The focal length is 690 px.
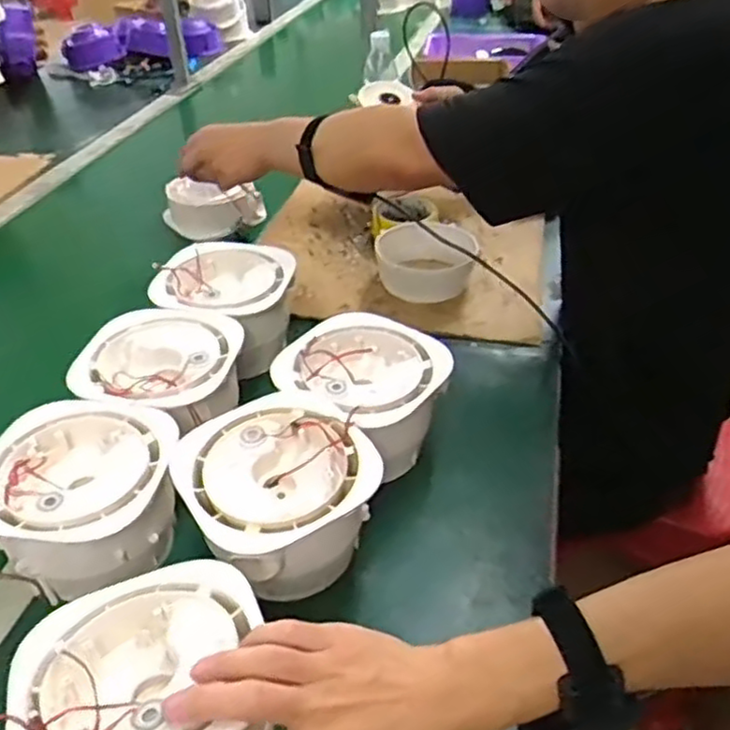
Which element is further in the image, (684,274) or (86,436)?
(684,274)

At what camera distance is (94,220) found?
182.3 cm

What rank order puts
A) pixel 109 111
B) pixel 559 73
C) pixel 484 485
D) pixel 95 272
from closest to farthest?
pixel 484 485, pixel 559 73, pixel 109 111, pixel 95 272

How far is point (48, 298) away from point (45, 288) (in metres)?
0.027

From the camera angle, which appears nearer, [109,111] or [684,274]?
[684,274]

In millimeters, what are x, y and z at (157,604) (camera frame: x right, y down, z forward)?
(-130, 150, 426)

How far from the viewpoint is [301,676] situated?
0.353 m

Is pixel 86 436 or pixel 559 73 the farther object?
pixel 559 73

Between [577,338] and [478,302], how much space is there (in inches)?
6.76

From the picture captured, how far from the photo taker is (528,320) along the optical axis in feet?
2.626

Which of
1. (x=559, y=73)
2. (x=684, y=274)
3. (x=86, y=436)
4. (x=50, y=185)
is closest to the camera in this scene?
(x=86, y=436)

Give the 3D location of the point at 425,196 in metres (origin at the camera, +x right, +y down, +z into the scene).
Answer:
(0.088, -0.245, 1.005)

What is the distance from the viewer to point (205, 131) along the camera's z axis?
35.29 inches

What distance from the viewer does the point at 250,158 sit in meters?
0.889

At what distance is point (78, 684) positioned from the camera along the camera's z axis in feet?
1.244

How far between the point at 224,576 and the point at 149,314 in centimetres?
32.5

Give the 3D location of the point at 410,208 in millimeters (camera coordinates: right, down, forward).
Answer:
(67, -231, 1020)

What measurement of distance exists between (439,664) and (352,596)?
17.5cm

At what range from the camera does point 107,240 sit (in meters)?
1.865

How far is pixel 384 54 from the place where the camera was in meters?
1.259

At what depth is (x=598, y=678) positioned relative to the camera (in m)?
0.359

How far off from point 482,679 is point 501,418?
0.333 m

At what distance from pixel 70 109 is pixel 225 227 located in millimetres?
930
